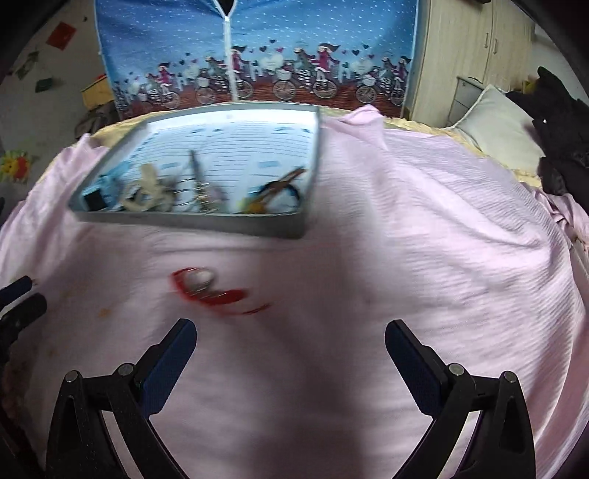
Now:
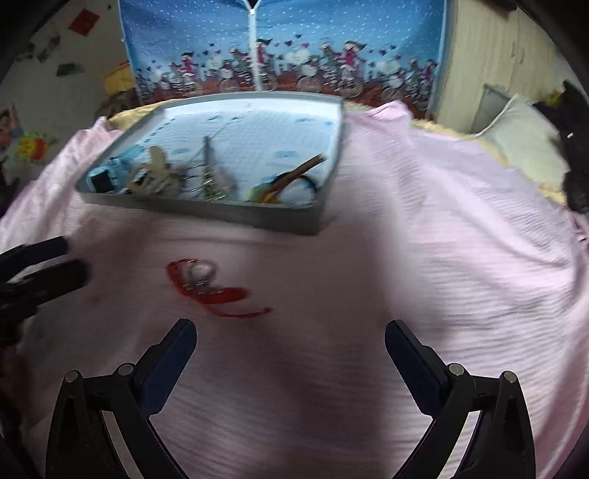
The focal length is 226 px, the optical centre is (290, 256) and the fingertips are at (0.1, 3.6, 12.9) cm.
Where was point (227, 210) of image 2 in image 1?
[219, 221]
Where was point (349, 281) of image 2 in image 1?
[334, 276]
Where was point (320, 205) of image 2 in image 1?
[304, 211]
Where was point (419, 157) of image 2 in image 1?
[393, 158]
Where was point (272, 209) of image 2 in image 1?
[261, 218]
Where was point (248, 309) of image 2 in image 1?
[248, 307]
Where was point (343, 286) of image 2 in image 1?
[329, 281]
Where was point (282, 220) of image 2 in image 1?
[271, 227]
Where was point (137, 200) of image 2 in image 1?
[132, 216]
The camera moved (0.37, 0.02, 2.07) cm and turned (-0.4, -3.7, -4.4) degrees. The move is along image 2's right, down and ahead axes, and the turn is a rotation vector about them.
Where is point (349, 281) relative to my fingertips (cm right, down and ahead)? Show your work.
Same point in image 1: (334, 276)
Lens distortion: small
With the camera's turn undone = (334, 276) rotated by (0.4, 3.7, 4.4) degrees = (348, 279)
Shift in y = 279 - 281 = -2 px, too small to triangulate
Estimated depth ≈ 14.2 cm
Right of the camera = (x - centre x) * depth / focal length = (349 - 290) * 14.2 / 226 = 3.7 cm
Down from the camera = (y - centre y) * depth / focal length = (281 - 256) * 14.2 / 226 = 1.6 cm
Offset = (right, down, depth) - fingertips = (3.7, 1.6, 14.2) - (0.1, 3.6, 12.9) = (3.6, -2.0, 1.3) cm
Between the fingers? no
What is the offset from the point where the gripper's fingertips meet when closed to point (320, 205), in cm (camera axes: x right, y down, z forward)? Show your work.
Same point in image 1: (304, 211)
Lens distortion: small
With the camera's turn undone = (304, 211) rotated by (0.4, 3.7, 4.4) degrees = (322, 211)
Shift in y = 211 - 205 = 6 px, too small to triangulate
Estimated depth ≈ 16.0 cm
Right of the camera = (x - centre x) * depth / focal length = (320 - 290) * 16.0 / 226 = 2.1 cm
Down from the camera = (y - centre y) * depth / focal length = (205 - 256) * 16.0 / 226 = -3.6 cm
Offset = (right, down, depth) - fingertips = (2.1, -3.6, 16.0) - (0.1, 3.6, 12.9) = (2.0, -7.2, 3.1) cm
Between the fingers? no
